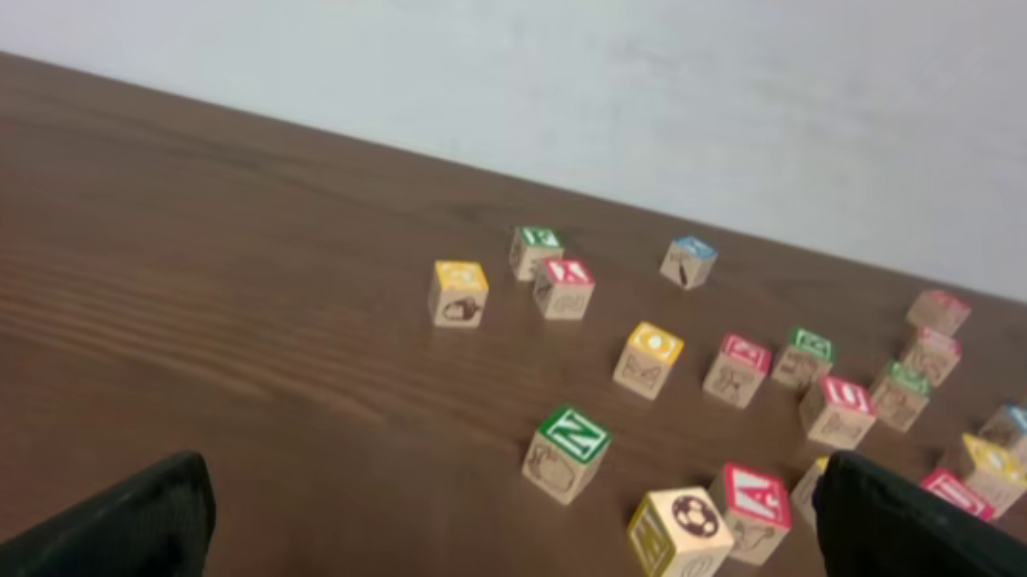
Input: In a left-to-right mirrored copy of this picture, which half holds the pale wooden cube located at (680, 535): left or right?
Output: Left
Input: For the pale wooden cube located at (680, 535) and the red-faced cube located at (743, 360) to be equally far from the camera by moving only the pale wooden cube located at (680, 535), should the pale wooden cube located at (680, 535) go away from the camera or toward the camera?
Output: Away from the camera
